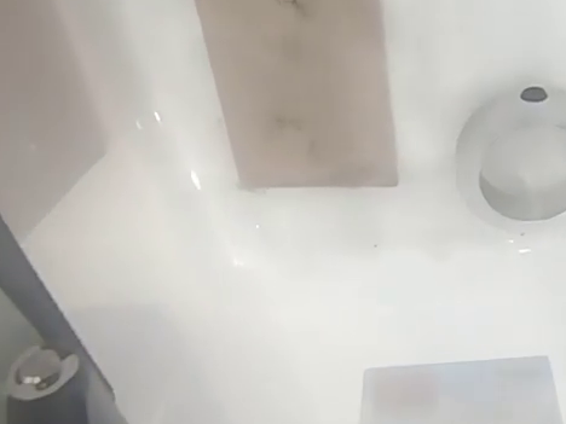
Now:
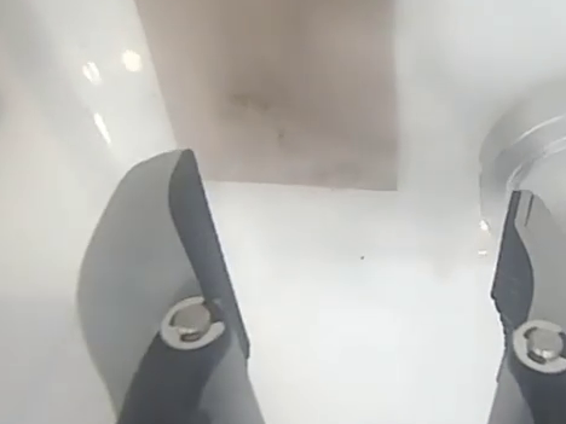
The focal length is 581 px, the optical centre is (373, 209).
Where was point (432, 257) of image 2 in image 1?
[429, 240]
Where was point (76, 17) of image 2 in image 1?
[167, 71]
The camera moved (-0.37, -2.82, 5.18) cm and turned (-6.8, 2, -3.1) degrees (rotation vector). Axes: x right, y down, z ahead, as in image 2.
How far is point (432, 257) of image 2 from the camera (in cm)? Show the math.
Same point in image 1: (429, 240)
Lens distortion: small
Without the rotation = (429, 240) rotated by (6.8, -2, 3.1) degrees = (409, 173)
Parallax in y = 173 - 257 = -84 px
Pixels from centre = 173 - 209 = -36 px
Depth = (focal length * move down - pixels from centre * move ahead) / parallax = (581 * (-2.82) - (-36) * 5.18) / (-84) = (-1638.42 - (-186.48)) / (-84) = -1451.94 / (-84) = 17.3 cm
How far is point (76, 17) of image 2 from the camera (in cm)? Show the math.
Same point in image 1: (167, 71)
Lens distortion: too large to triangulate
Estimated depth: about 13.3 cm
